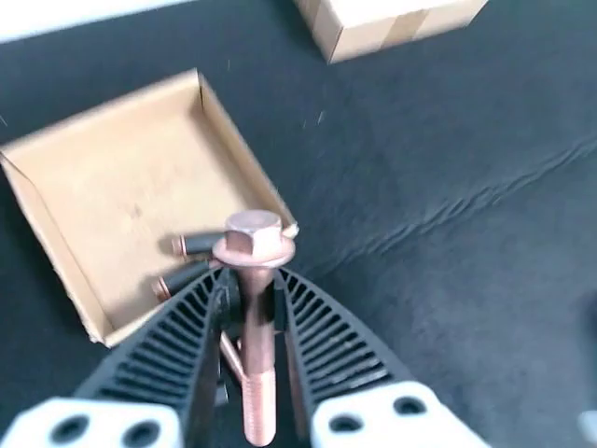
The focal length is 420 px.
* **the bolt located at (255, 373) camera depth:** 13.9 centimetres
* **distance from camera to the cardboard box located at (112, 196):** 34.6 centimetres
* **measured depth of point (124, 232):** 33.9 centimetres
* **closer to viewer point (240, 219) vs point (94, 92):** point (240, 219)
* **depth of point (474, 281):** 37.7 centimetres
